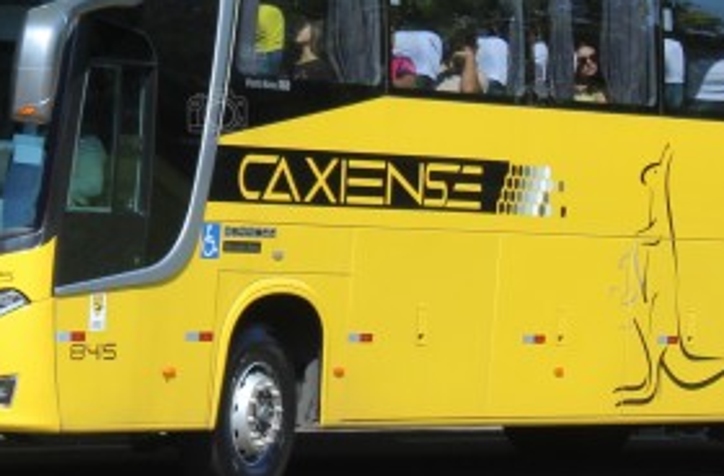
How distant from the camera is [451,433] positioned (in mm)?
27423

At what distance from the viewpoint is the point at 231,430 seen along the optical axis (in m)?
18.3

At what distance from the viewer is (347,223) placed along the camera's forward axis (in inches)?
750

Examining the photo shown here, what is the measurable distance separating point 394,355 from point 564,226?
1858mm

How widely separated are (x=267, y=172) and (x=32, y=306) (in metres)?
2.09

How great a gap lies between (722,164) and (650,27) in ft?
4.18

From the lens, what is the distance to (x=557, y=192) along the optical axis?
20.7 meters

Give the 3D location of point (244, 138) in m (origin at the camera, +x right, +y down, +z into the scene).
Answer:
(-0.66, -0.56, 18.11)

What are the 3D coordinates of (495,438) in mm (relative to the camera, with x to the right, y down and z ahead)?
(1113, 1674, 27258)

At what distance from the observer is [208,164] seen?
58.6 feet

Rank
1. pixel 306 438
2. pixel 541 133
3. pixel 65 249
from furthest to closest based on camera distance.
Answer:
pixel 306 438, pixel 541 133, pixel 65 249

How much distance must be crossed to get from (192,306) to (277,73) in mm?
1450

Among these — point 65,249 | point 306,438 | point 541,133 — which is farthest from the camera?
point 306,438

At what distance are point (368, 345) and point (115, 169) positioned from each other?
2650 mm

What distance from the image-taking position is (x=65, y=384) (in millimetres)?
16953

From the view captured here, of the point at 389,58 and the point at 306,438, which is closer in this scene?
the point at 389,58

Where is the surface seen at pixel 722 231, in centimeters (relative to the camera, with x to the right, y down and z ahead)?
(247, -5, 2226)

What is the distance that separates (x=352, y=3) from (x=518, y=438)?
6504 millimetres

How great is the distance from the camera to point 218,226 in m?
18.0

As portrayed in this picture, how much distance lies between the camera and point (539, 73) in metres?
20.4

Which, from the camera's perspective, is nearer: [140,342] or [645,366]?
[140,342]

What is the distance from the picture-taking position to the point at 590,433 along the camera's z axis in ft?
80.9
